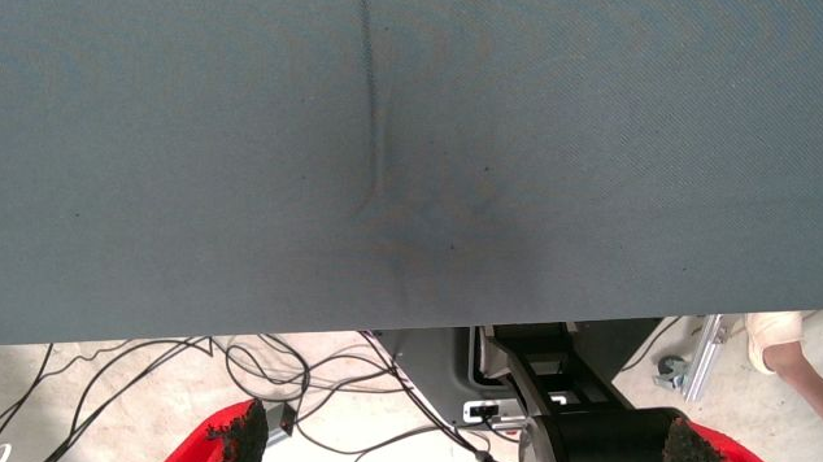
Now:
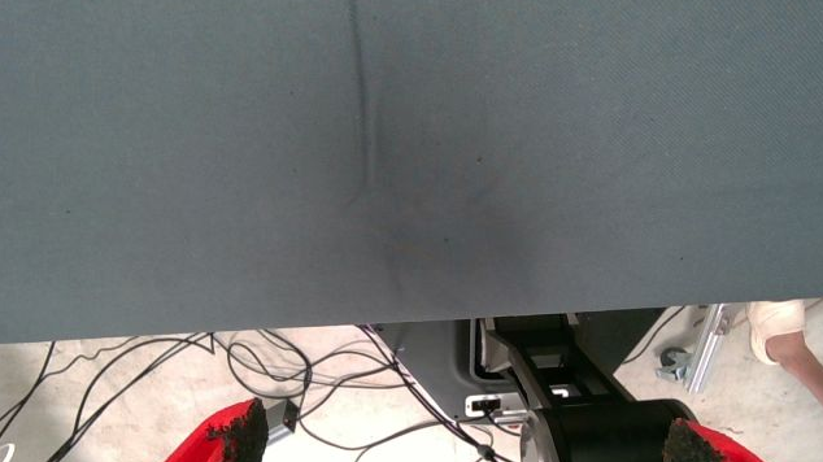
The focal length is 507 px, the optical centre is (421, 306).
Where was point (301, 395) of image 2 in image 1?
[299, 398]
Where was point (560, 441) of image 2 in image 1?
[559, 449]
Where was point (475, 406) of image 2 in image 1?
[473, 412]
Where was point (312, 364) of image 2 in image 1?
[310, 367]
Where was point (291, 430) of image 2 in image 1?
[288, 433]
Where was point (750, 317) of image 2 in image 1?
[748, 326]
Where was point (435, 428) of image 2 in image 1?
[433, 434]
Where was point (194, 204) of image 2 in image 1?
[202, 209]
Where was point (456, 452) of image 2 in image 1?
[453, 457]
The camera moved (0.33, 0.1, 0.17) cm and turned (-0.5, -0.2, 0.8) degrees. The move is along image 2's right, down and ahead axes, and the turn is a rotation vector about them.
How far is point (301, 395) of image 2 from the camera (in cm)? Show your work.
Same point in image 1: (299, 398)
Lens distortion: small
With the camera's turn undone = (299, 398) rotated by (0.5, 0.2, -0.8) degrees = (302, 395)
Parallax in x = 302 - 301 = 1 px, too small to triangulate
Depth ~ 138.2 cm
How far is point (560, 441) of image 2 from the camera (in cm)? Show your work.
Same point in image 1: (559, 449)
Lens distortion: small
With the camera's turn undone = (559, 449) rotated by (0.5, 0.2, -0.8) degrees = (563, 442)
Parallax in x = 563 - 560 = 3 px, too small to triangulate
Depth ~ 51.5 cm
